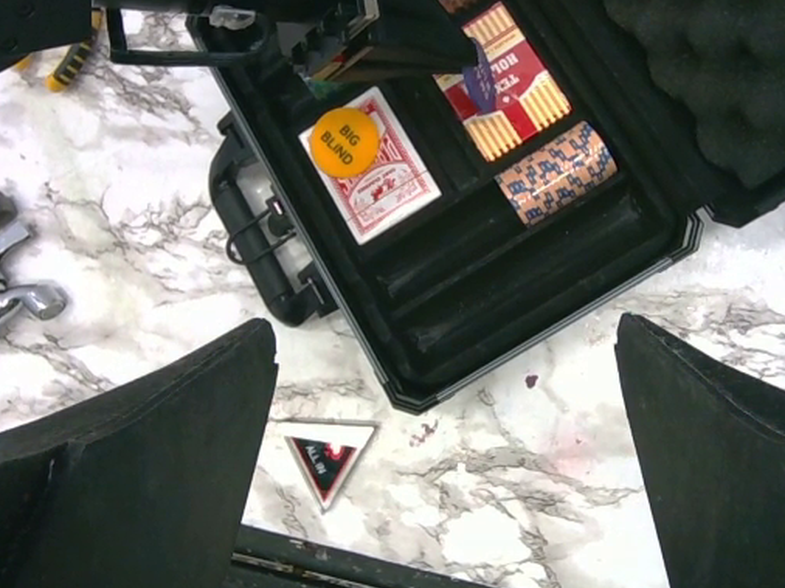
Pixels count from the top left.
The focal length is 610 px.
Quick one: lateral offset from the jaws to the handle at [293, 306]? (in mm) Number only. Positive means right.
-113
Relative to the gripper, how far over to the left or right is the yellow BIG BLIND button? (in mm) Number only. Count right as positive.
-77
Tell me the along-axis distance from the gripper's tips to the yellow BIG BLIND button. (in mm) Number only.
242
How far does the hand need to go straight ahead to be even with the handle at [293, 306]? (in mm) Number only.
160
